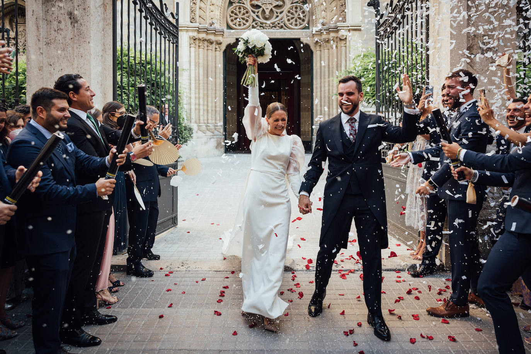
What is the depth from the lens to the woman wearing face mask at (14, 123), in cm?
388.3
